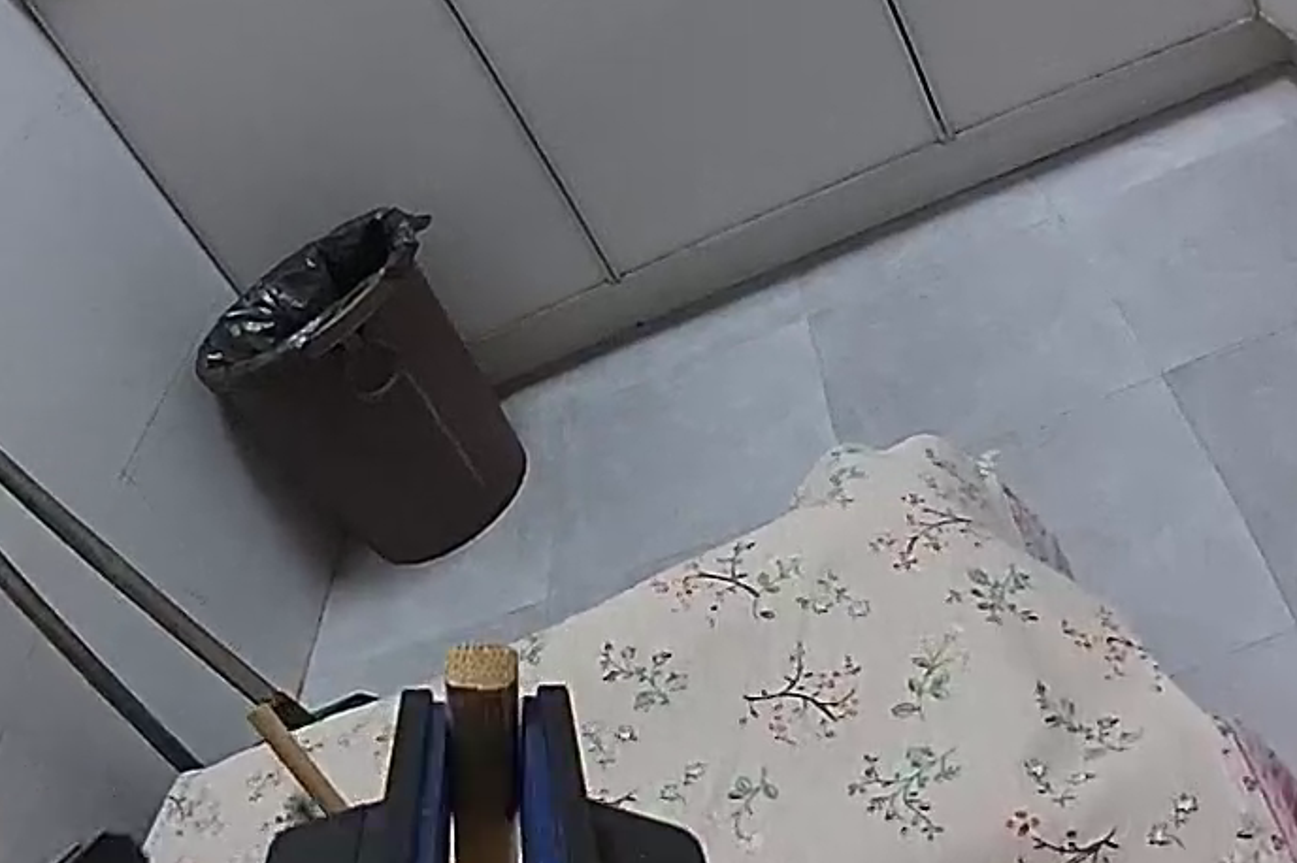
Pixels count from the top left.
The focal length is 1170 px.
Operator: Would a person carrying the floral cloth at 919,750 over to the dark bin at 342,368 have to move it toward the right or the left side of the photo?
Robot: left
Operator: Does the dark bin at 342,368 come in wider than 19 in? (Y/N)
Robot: N
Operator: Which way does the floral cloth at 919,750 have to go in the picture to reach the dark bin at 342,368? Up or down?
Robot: up
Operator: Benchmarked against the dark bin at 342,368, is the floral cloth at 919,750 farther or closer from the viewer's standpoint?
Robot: closer
